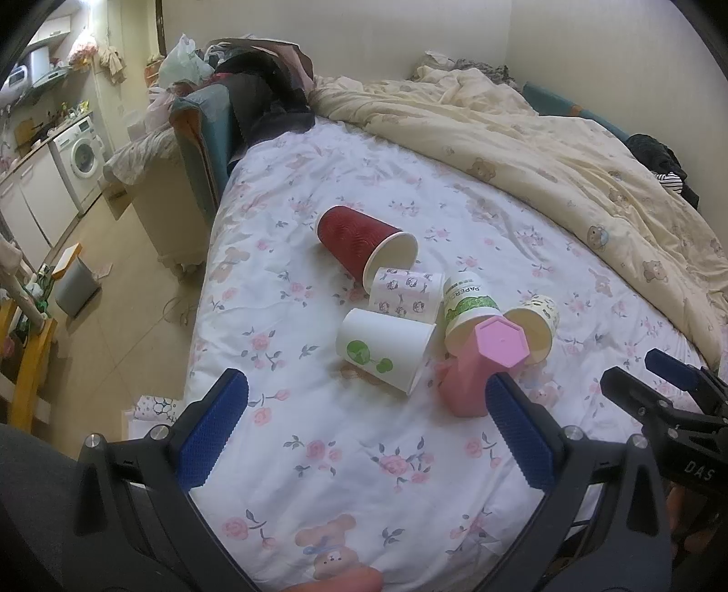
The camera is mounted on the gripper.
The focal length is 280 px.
Identify the one closer to the camera: the surface at (543, 201) or the cream bear-print duvet located at (546, 150).
surface at (543, 201)
Let me know the depth of the floral bed sheet located at (364, 456). Answer in cm. A rough figure will do.
22
Tell me the distance from the viewpoint to the pink hexagonal cup located at (482, 364). Answer in cm. A rough figure will do.
20
distance camera the surface at (404, 198)
Answer in cm. A rough figure will do.
50
Compare the surface at (491, 439) with the surface at (238, 329): which one is closer to the camera?
surface at (491, 439)
Estimate depth: the surface at (411, 412). Answer in cm. A rough figure will do.
25
